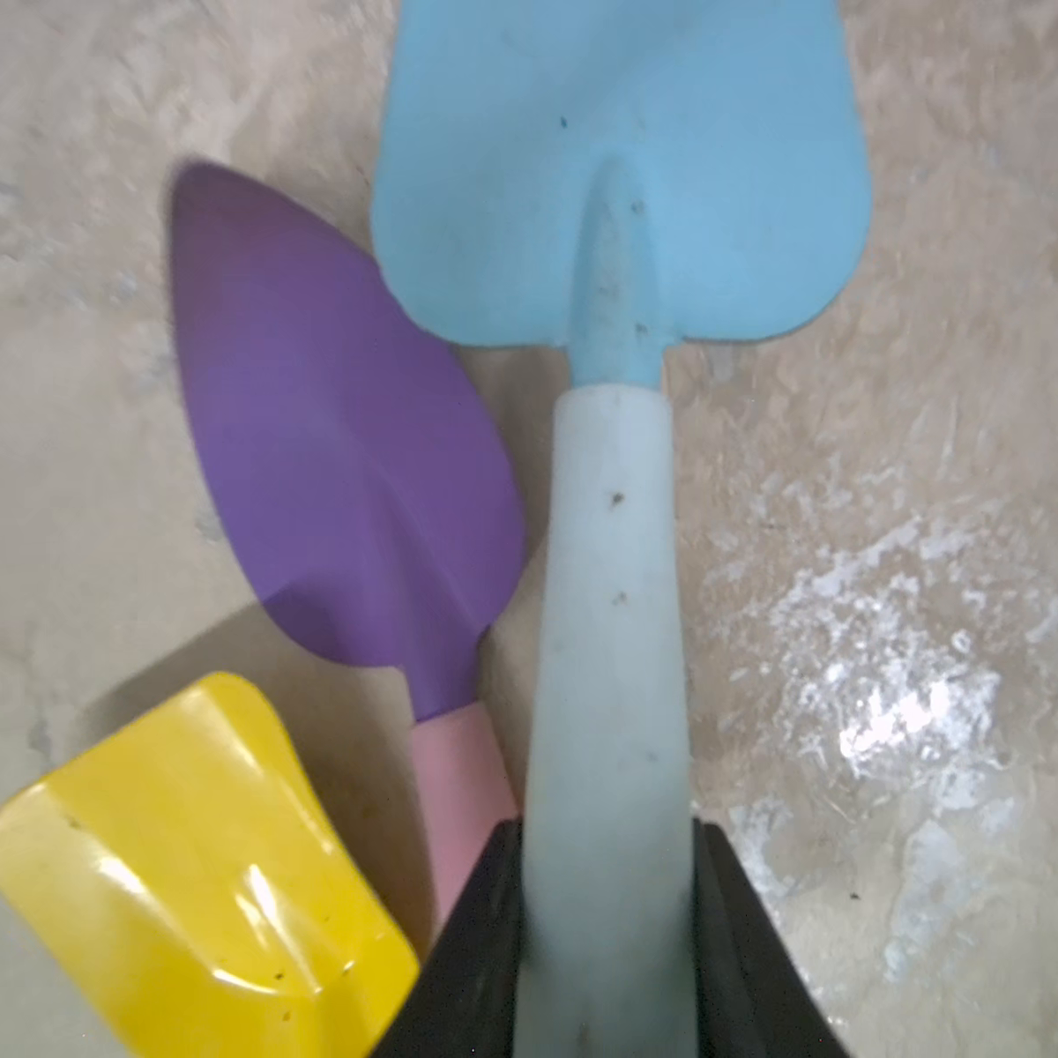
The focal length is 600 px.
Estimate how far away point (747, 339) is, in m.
0.110
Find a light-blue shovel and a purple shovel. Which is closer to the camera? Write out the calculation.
Light-blue shovel: pixel (622, 184), depth ≈ 10.7 cm
Purple shovel: pixel (338, 439), depth ≈ 13.2 cm
Comparison: 10.7 < 13.2
Closer: light-blue shovel
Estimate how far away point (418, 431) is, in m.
0.131
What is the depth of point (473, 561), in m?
0.134
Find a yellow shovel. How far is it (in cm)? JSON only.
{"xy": [191, 852], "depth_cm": 13.5}
